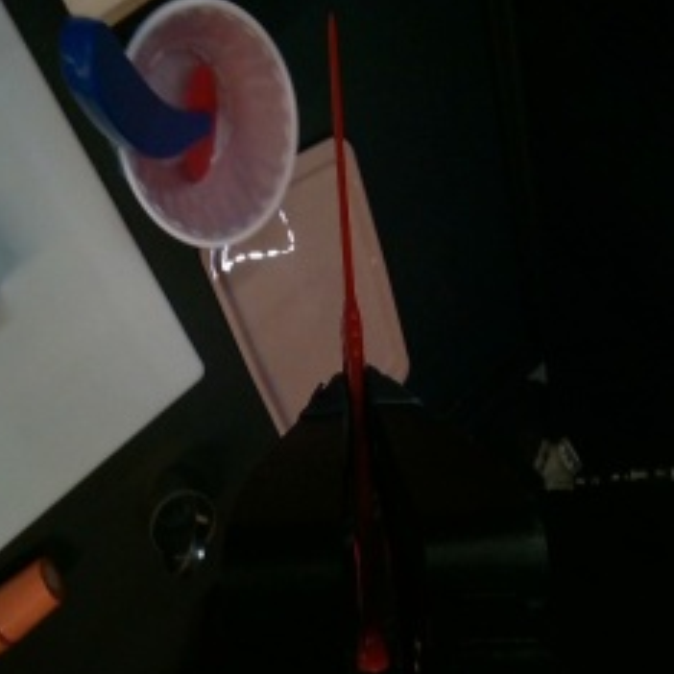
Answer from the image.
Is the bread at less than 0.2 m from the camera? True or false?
I can't spot any bread.

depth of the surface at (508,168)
0.493 m

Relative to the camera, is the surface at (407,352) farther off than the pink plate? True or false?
true

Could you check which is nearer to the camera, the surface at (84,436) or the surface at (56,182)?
the surface at (56,182)

